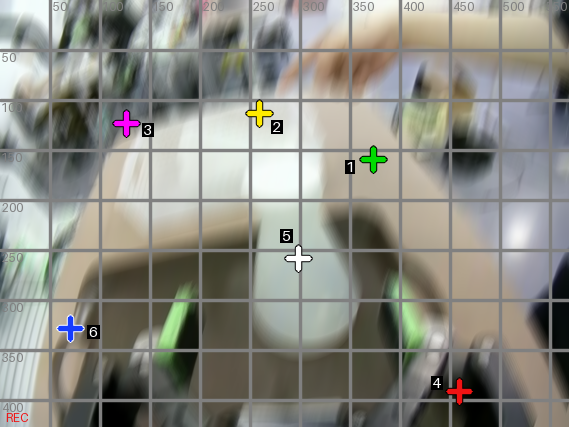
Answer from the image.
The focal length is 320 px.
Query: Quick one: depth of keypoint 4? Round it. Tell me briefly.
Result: Looking through the camera, keypoint 4 is about 8 cm away.
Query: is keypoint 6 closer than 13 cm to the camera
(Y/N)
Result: N.
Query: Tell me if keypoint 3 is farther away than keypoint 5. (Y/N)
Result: Y.
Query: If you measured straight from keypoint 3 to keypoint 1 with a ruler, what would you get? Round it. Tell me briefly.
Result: Between keypoint 3 and keypoint 1, the distance is 304 cm.
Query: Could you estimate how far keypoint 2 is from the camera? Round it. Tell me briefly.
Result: The z-distance from the camera to keypoint 2 is 55 cm.
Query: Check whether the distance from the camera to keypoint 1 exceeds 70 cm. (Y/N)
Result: N.
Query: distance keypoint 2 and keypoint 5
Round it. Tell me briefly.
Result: The 3D distance between keypoint 2 and keypoint 5 comes to 41 cm.
